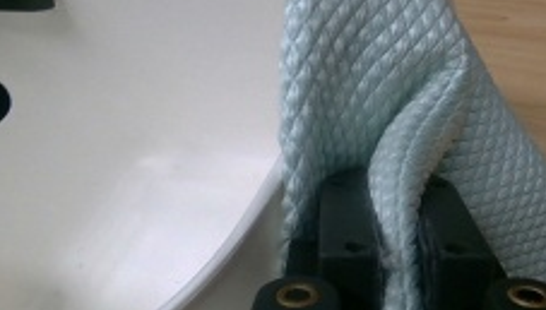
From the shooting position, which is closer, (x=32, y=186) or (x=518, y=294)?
(x=518, y=294)

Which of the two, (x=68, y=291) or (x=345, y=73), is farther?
(x=68, y=291)

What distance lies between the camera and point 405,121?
105mm

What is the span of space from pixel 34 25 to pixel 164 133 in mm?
92

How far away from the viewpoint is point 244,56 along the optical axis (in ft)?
0.90

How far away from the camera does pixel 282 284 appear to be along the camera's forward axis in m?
0.07

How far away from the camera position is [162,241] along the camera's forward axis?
1.008ft

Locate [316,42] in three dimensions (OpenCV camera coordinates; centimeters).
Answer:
(0.8, -2.1, 9.9)

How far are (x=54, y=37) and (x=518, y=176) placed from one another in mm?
263

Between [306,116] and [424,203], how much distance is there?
0.03 m

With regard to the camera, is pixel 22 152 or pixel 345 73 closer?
pixel 345 73

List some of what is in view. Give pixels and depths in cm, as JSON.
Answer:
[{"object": "pale cloth", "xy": [400, 85], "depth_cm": 10.8}]

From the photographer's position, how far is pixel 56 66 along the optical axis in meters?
0.31

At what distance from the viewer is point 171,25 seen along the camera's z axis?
279 millimetres

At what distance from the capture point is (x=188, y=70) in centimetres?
29.7

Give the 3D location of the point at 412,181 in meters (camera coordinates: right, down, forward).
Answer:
(0.026, 0.005, 0.095)

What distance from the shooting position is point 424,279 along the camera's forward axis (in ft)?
0.26

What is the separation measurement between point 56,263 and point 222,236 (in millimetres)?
104
